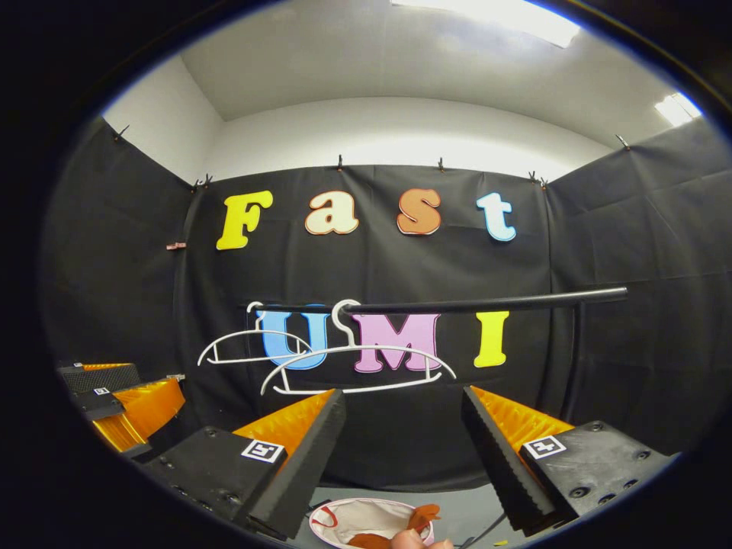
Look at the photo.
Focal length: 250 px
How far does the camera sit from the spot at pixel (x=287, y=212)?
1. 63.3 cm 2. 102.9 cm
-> 2
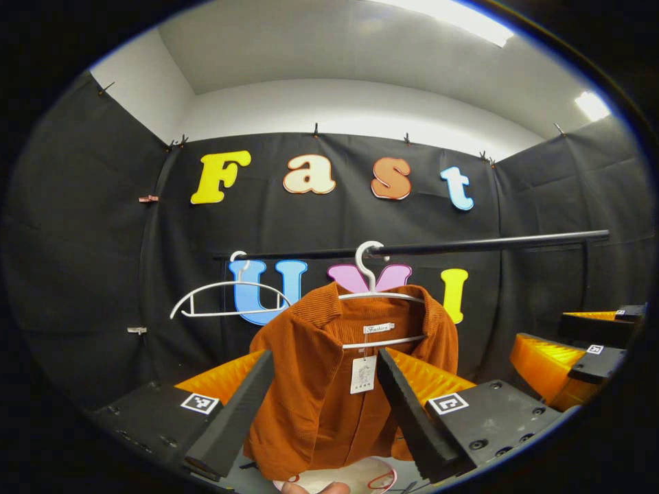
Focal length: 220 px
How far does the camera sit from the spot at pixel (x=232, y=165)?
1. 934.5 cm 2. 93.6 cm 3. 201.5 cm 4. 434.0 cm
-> 2
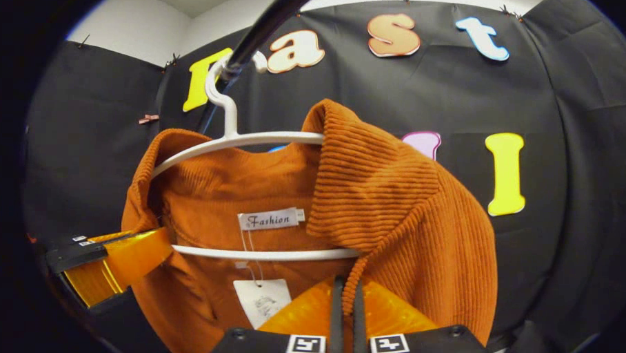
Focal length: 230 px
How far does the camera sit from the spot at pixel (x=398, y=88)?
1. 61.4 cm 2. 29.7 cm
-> 1
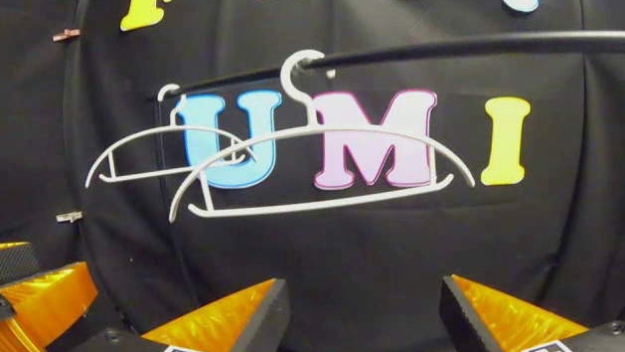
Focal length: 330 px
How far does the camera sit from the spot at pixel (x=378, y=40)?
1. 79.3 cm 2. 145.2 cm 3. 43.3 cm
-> 1
